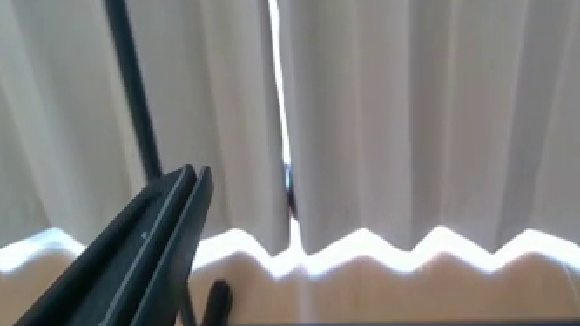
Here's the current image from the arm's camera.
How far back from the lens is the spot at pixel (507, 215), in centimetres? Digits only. 102.1
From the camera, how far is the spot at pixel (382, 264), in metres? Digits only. 1.080
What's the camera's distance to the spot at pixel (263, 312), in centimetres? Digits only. 100.9
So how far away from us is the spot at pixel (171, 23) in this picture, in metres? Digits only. 0.913
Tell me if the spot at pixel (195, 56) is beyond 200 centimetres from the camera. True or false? False.
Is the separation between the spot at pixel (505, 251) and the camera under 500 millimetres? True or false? False.
